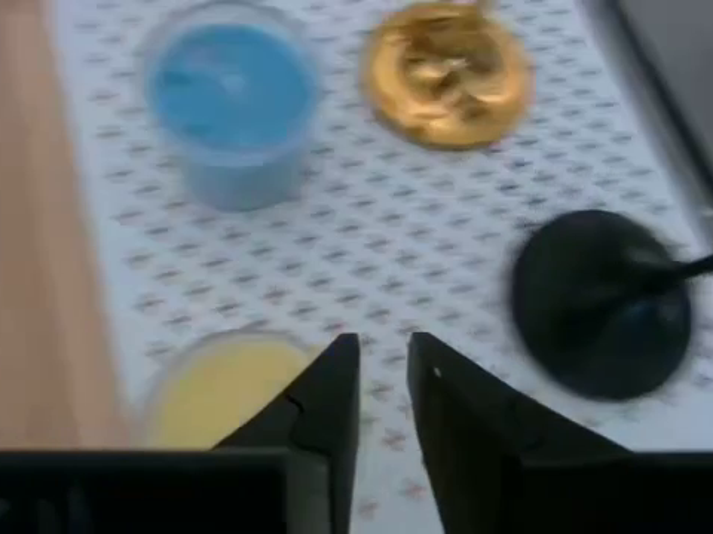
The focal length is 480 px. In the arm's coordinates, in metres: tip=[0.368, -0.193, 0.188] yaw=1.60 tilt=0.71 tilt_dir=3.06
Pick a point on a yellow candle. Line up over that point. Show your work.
Yellow candle: pixel (223, 389)
Going straight down, the gripper lands at: (354, 379)
Gap right in the picture ≈ -0.041 m
Gap up in the picture ≈ -0.004 m
Picture right, in the arm's axes = (cos(yaw), sin(yaw)) = (cos(1.60), sin(1.60)) = (-0.029, 1.000)
Picture up, in the arm's axes = (-sin(yaw), cos(yaw)) = (-1.000, -0.029)
Move = gap right × picture right + gap up × picture up = -0.041 × (-0.029, 1.000) + (-0.004) × (-1.000, -0.029) = (0.005, -0.041) m
New position = tip + move = (0.368, -0.193) + (0.005, -0.041) = (0.373, -0.234) m
Distance to move = √(0.005² + (-0.041)²) = 0.041 m
Lined up already (within 0.02 m)? 0.041 ≥ 0.02, so no
